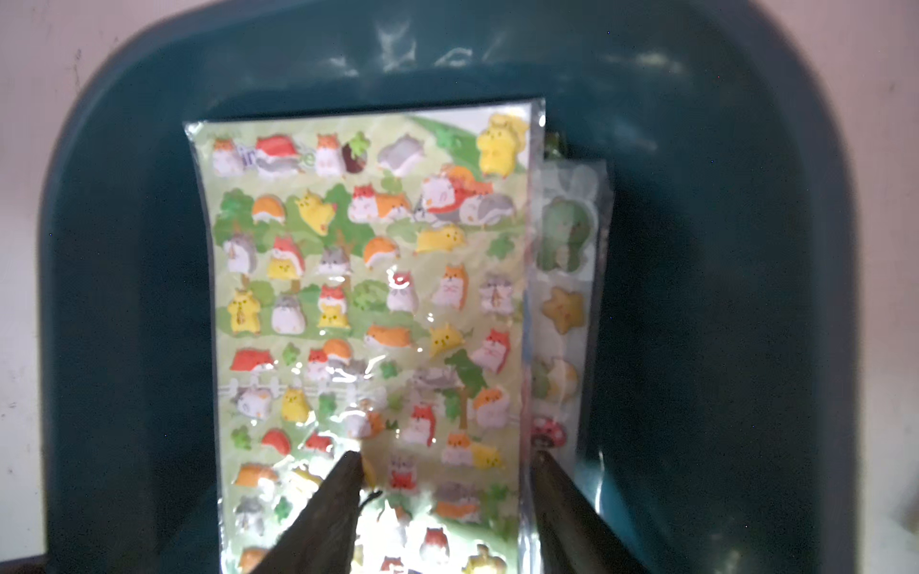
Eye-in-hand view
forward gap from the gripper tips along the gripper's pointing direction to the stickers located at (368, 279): 0.027 meters
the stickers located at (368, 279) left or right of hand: left
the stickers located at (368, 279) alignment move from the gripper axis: left by 0.024 meters / up by 0.046 meters
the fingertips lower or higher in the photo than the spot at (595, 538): higher
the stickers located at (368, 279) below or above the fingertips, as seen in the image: above
